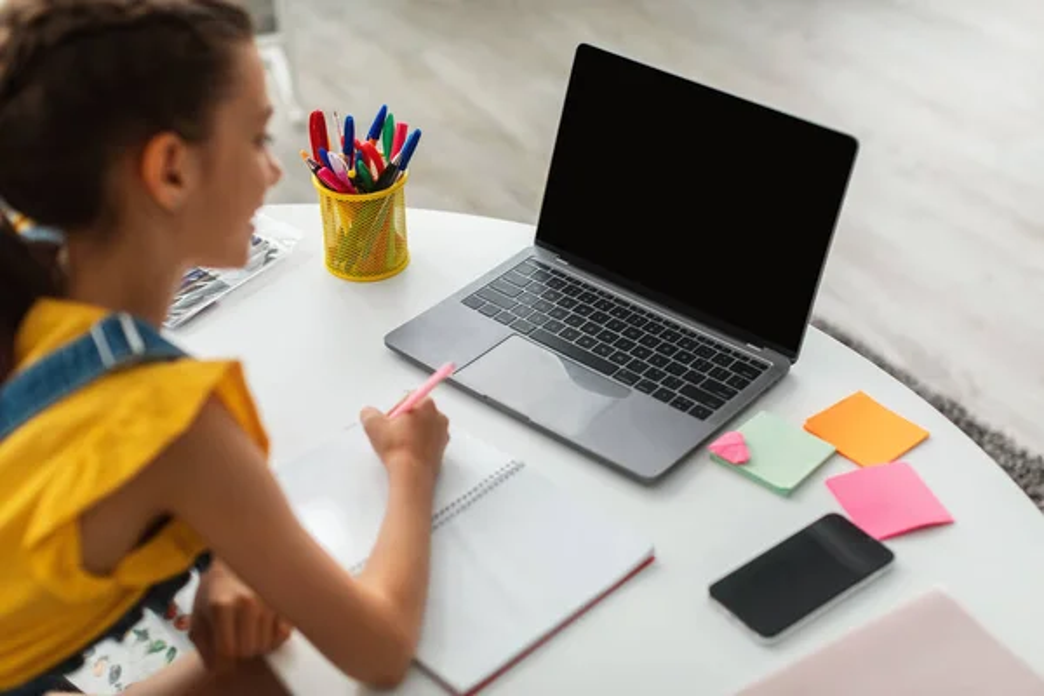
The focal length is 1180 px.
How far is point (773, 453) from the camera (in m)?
1.06
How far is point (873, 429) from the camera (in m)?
1.08
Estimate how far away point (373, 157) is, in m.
1.26
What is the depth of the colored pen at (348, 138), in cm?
124.9
